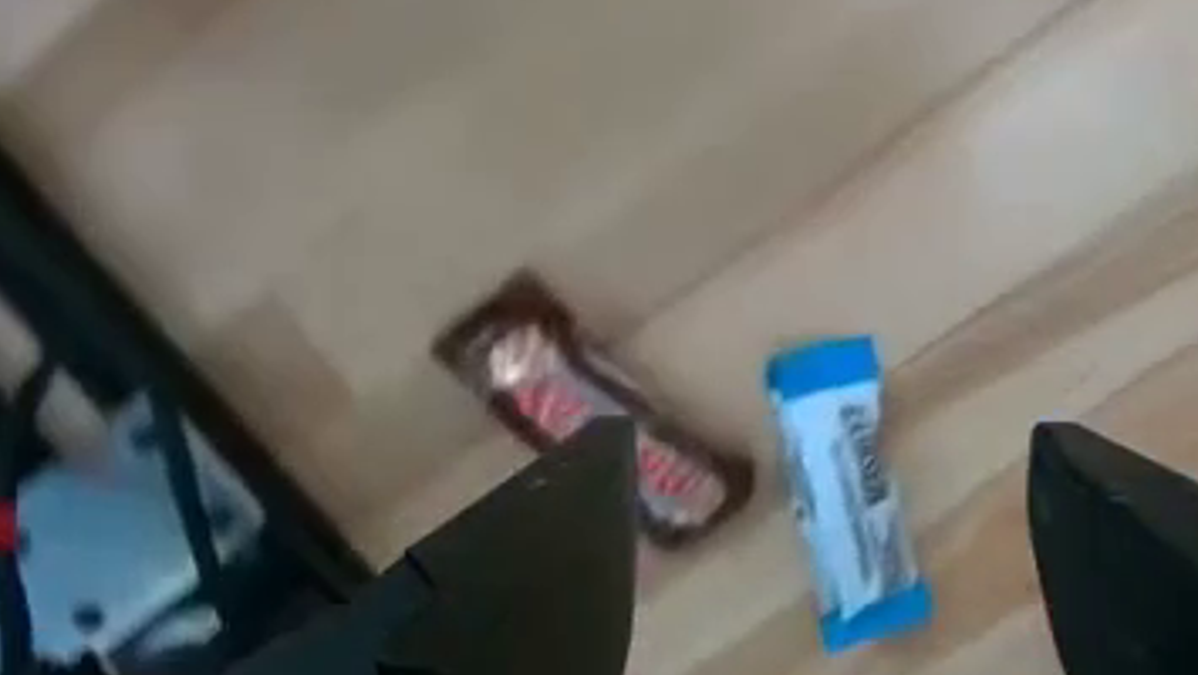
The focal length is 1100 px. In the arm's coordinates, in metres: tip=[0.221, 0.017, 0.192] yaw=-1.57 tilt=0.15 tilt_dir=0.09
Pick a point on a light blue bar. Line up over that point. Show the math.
Light blue bar: pixel (845, 491)
Spot straight below the gripper: (787, 202)
Offset right in the picture ≈ 0.015 m
Offset up in the picture ≈ -0.079 m
Picture right, in the arm's axes = (cos(yaw), sin(yaw)) = (cos(-1.57), sin(-1.57)) = (0.001, -1.000)
Picture up, in the arm's axes = (-sin(yaw), cos(yaw)) = (1.000, 0.001)
Move = offset right × picture right + offset up × picture up = 0.015 × (0.001, -1.000) + (-0.079) × (1.000, 0.001) = (-0.079, -0.015) m
Target = tip + move = (0.221, 0.017) + (-0.079, -0.015) = (0.142, 0.002) m
Distance to move = √((-0.079)² + (-0.015)²) = 0.080 m
Lined up before moving (within 0.02 m)? 0.080 ≥ 0.02, so no
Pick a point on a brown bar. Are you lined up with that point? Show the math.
Brown bar: pixel (534, 369)
Spot straight below the gripper: (787, 202)
Offset right in the picture ≈ -0.070 m
Offset up in the picture ≈ -0.043 m
Picture right, in the arm's axes = (cos(yaw), sin(yaw)) = (cos(-1.57), sin(-1.57)) = (0.001, -1.000)
Picture up, in the arm's axes = (-sin(yaw), cos(yaw)) = (1.000, 0.001)
Move = offset right × picture right + offset up × picture up = -0.070 × (0.001, -1.000) + (-0.043) × (1.000, 0.001) = (-0.043, 0.070) m
Target = tip + move = (0.221, 0.017) + (-0.043, 0.070) = (0.178, 0.087) m
Distance to move = √((-0.043)² + 0.070²) = 0.082 m
Lined up (within 0.02 m)? 0.082 ≥ 0.02, so no
